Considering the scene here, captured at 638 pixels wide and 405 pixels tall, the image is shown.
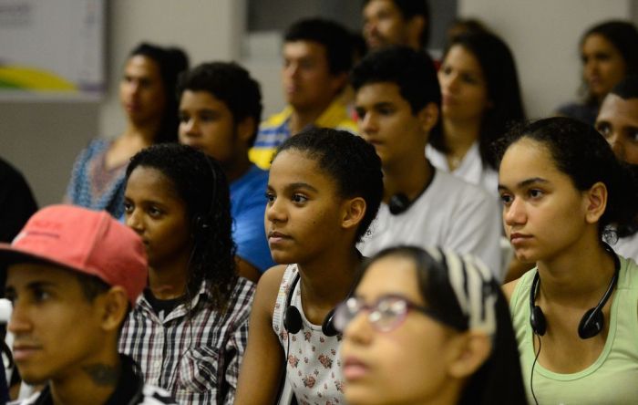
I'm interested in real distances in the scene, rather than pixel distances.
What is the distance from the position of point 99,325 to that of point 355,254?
1.45m

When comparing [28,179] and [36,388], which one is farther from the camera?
[28,179]

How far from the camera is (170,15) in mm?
12080

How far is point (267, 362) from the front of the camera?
225 inches

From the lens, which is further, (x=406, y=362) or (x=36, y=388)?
(x=36, y=388)

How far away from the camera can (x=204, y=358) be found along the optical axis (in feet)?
19.1

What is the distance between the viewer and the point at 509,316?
3629 mm

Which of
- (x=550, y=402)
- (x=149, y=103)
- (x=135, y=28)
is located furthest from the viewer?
(x=135, y=28)

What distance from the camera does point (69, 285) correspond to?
431cm

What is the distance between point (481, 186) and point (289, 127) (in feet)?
4.74

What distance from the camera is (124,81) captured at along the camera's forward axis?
386 inches

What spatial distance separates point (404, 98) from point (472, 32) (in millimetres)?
1547

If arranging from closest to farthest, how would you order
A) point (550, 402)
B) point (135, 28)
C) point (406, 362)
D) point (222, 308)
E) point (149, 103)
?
point (406, 362) → point (550, 402) → point (222, 308) → point (149, 103) → point (135, 28)

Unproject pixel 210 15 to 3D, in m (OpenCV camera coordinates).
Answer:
(-0.63, -1.08, 11.88)

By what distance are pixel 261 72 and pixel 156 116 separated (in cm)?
203

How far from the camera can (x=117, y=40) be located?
40.5 ft

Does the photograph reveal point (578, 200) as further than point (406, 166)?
No

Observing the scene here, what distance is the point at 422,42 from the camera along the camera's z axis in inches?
418

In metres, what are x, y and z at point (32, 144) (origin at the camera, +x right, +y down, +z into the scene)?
(-1.80, -0.36, 12.86)

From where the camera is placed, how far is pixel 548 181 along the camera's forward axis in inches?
201

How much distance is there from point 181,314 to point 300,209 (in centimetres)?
58

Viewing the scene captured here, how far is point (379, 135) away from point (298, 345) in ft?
7.14

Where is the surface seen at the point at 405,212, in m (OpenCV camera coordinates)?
(0.31, 0.04, 7.41)
